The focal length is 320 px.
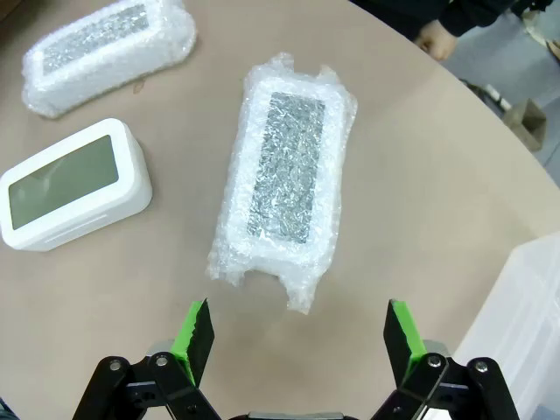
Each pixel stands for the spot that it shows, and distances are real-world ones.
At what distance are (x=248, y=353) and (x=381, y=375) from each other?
0.12m

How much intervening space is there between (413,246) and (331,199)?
0.351ft

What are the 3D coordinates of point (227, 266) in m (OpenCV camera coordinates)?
(-0.034, 0.032, 0.205)

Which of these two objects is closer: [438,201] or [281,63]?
[281,63]

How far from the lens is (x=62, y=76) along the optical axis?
212 mm

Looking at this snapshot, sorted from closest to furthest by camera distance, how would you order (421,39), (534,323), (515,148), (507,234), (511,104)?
1. (534,323)
2. (507,234)
3. (515,148)
4. (421,39)
5. (511,104)

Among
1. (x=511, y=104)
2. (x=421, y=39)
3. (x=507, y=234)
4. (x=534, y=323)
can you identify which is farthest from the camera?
(x=511, y=104)

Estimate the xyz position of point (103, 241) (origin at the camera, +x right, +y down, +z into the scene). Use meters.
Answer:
(-0.150, 0.020, 0.242)

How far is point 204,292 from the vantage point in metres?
0.24

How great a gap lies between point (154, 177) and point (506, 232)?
0.35m

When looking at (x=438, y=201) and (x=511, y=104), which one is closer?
(x=438, y=201)

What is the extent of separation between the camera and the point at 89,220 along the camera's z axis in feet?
0.69

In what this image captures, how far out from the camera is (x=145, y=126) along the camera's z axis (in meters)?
0.26

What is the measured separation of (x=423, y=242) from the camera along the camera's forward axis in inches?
10.56

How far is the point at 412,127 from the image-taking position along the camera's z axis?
0.944ft

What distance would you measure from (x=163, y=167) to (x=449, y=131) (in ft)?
0.93

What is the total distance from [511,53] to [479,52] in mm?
369

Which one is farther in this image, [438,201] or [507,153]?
[507,153]

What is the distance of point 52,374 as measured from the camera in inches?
8.45

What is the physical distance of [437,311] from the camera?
25.9 cm

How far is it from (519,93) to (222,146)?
208.6cm

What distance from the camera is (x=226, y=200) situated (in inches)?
8.59

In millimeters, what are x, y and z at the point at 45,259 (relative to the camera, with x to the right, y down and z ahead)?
(-215, 39, 233)
